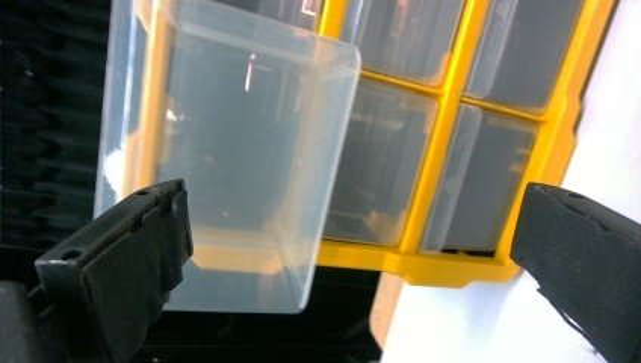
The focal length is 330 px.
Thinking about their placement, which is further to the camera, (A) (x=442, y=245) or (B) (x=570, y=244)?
(A) (x=442, y=245)

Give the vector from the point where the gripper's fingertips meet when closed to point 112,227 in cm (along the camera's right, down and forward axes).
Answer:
(-5.1, 0.2, -4.8)

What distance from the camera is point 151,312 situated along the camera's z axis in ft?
0.242

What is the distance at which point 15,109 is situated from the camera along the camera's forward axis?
1.766 meters

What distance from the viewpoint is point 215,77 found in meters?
0.189

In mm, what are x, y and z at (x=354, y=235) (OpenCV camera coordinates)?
(25, 39, 244)

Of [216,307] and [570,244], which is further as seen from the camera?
[216,307]

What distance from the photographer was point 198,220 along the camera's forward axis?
21.0 cm

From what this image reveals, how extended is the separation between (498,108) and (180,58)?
218mm

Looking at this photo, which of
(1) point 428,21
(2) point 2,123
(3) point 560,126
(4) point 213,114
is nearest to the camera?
(4) point 213,114

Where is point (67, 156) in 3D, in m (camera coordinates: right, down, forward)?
(-1.460, -0.147, 1.877)

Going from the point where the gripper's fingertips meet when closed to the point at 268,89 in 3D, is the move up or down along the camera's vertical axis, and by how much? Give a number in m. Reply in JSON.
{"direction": "up", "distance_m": 0.063}

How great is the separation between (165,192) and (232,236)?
14.4 cm

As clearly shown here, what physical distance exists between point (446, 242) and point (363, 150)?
4.31 inches

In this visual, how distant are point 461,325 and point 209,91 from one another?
32.8cm

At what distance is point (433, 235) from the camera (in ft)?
0.829

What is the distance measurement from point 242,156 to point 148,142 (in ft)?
0.176

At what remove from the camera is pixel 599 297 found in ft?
0.219

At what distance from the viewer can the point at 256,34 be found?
0.187m

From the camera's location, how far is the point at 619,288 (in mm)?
63

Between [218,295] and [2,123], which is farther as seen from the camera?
[2,123]

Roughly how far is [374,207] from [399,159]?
40 millimetres

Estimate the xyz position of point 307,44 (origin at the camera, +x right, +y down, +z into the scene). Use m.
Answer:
(-0.008, -0.082, 0.197)

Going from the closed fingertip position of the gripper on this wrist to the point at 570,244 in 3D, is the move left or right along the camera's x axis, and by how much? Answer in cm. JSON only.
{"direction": "right", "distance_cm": 4.7}

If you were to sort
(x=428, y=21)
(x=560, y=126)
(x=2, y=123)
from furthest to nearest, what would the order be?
(x=2, y=123), (x=560, y=126), (x=428, y=21)

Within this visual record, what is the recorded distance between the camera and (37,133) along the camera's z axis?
181.4 centimetres

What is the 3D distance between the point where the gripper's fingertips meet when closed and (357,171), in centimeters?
12.0
